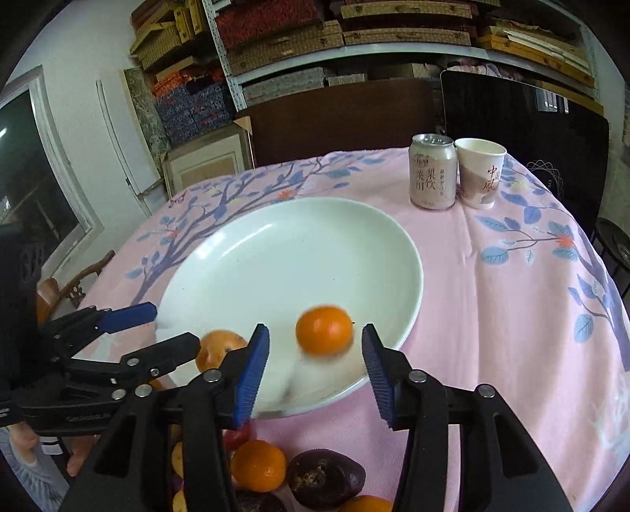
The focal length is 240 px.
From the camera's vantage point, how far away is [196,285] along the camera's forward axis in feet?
0.846

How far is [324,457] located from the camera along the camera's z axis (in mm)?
112

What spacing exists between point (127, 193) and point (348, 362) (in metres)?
1.487

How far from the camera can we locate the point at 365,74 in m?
0.793

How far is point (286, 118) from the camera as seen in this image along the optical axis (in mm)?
932

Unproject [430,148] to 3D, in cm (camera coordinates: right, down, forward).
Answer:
(13.4, -14.2, 23.7)

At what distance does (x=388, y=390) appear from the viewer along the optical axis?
69mm

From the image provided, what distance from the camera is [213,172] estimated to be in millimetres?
1116

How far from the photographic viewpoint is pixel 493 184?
23.5 centimetres

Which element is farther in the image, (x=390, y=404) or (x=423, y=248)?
(x=423, y=248)

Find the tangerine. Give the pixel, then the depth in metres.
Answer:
[324, 335], 0.161 metres

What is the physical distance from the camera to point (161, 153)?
1.175 metres

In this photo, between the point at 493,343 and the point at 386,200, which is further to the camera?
the point at 386,200

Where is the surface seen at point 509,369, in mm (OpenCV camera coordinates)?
(142, 74, 125)

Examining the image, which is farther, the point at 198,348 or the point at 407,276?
the point at 407,276

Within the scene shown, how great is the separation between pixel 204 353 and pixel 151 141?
156.7 cm

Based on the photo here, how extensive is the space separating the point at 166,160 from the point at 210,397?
5.083 feet

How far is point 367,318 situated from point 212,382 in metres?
0.143
